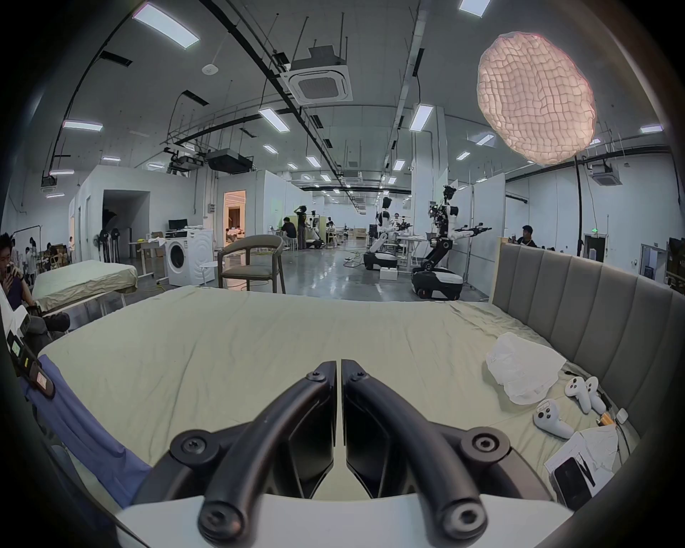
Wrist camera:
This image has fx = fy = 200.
Distance from the spot at pixel x=433, y=275 to the spot at pixel x=320, y=284, in m? Answer: 1.69 metres
Tell me the distance from the viewpoint to the spot at pixel x=226, y=369. (in m) Answer: 0.44 metres
how far is it the spot at pixel x=199, y=156 to the spot at pixel x=316, y=217
(in m) Answer: 5.17 metres
From where the camera sits, does the spot at pixel x=311, y=295 lie nearer than the spot at pixel x=320, y=284? Answer: yes
Find the distance between the spot at pixel x=254, y=257 and the camera. (in m) Answer: 5.72 metres
